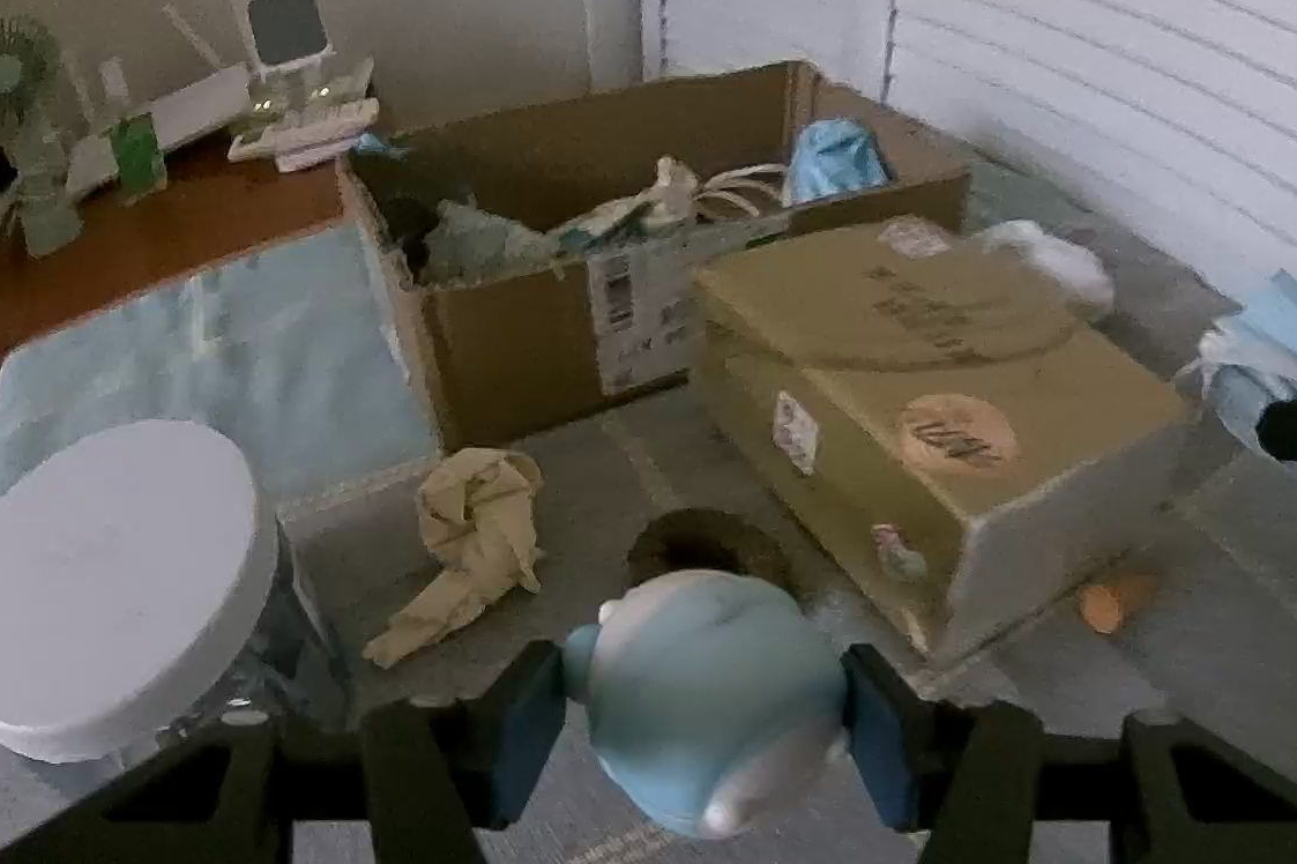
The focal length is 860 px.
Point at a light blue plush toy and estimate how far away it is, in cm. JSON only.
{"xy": [703, 679], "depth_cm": 11.9}
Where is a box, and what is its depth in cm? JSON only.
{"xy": [916, 393], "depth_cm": 21.7}
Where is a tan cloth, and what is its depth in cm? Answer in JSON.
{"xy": [479, 497], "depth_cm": 23.3}
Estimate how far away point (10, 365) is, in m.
0.337
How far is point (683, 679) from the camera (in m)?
0.120
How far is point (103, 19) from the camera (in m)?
0.636
